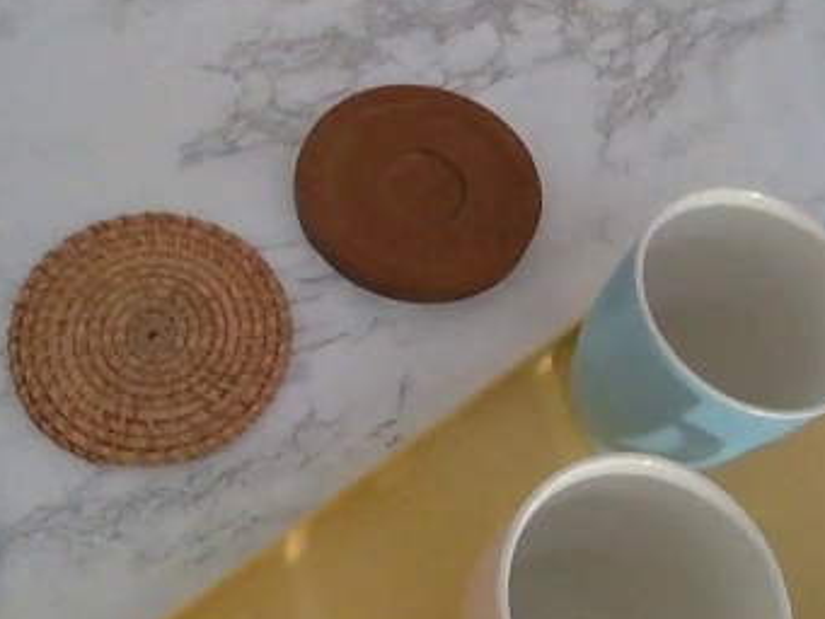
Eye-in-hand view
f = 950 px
How far off is the pale pink cup at pixel <627, 612> from the brown coaster at pixel <151, 337>? Use a full sentence.

The segment joining the brown coaster at pixel <151, 337> and the pale pink cup at pixel <627, 612> has a length of 8.0 in.

Find the true width of the brown coaster at pixel <151, 337>. Use a full sentence.

The breadth of the brown coaster at pixel <151, 337> is about 4.1 in.

